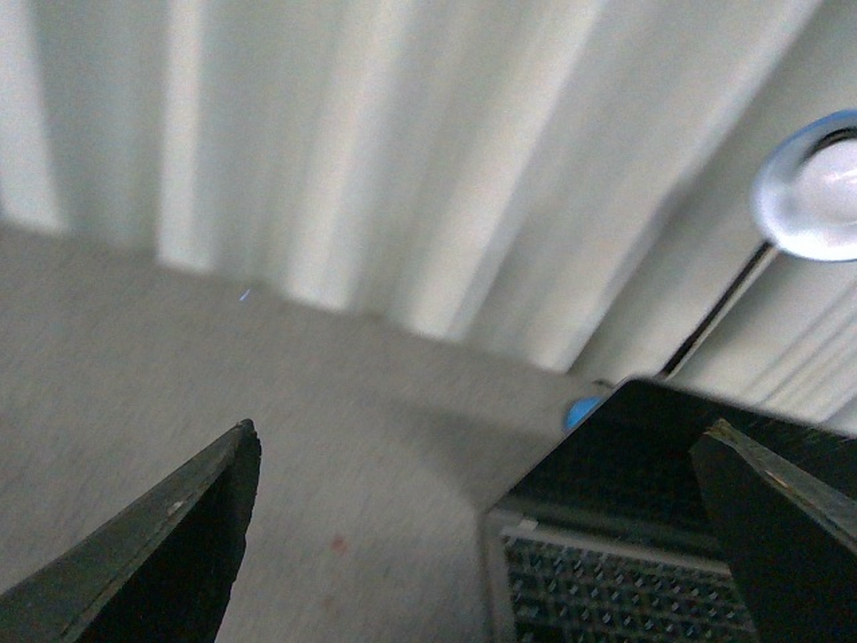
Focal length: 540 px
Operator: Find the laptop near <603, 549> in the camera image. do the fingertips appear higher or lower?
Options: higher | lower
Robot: higher
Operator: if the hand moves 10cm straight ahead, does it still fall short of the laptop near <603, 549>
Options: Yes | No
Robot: Yes
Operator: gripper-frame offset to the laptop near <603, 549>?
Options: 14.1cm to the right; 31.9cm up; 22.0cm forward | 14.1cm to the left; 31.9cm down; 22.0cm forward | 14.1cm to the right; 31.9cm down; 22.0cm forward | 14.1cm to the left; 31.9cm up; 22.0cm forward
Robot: 14.1cm to the right; 31.9cm down; 22.0cm forward
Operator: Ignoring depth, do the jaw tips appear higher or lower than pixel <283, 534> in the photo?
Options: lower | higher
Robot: higher
